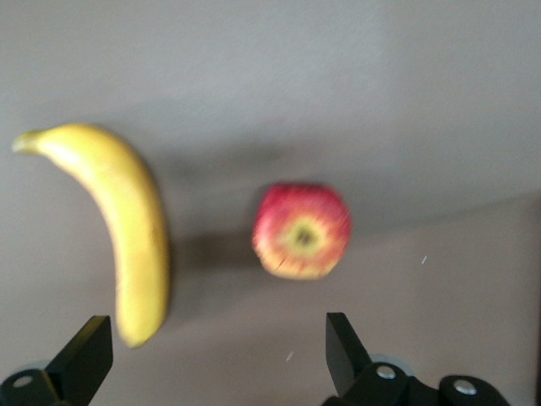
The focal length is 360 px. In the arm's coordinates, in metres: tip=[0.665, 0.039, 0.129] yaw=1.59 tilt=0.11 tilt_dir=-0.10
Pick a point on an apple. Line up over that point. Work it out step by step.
Apple: pixel (302, 227)
Spot straight below the gripper: (233, 226)
Error right in the picture ≈ 0.049 m
Error up in the picture ≈ 0.015 m
Picture right, in the arm's axes = (cos(yaw), sin(yaw)) = (cos(1.59), sin(1.59)) = (-0.019, 1.000)
Picture up, in the arm's axes = (-sin(yaw), cos(yaw)) = (-1.000, -0.019)
Move = error right × picture right + error up × picture up = 0.049 × (-0.019, 1.000) + 0.015 × (-1.000, -0.019) = (-0.016, 0.049) m
New position = tip + move = (0.665, 0.039) + (-0.016, 0.049) = (0.649, 0.088) m
Distance to move = √((-0.016)² + 0.049²) = 0.052 m
Lined up before moving (within 0.02 m)? 0.052 ≥ 0.02, so no
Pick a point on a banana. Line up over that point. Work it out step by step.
Banana: pixel (87, 152)
Spot straight below the gripper: (233, 226)
Error right in the picture ≈ -0.107 m
Error up in the picture ≈ 0.066 m
Picture right, in the arm's axes = (cos(yaw), sin(yaw)) = (cos(1.59), sin(1.59)) = (-0.019, 1.000)
Picture up, in the arm's axes = (-sin(yaw), cos(yaw)) = (-1.000, -0.019)
Move = error right × picture right + error up × picture up = -0.107 × (-0.019, 1.000) + 0.066 × (-1.000, -0.019) = (-0.064, -0.108) m
New position = tip + move = (0.665, 0.039) + (-0.064, -0.108) = (0.601, -0.069) m
Distance to move = √((-0.064)² + (-0.108)²) = 0.126 m
Lined up before moving (within 0.02 m)? 0.126 ≥ 0.02, so no
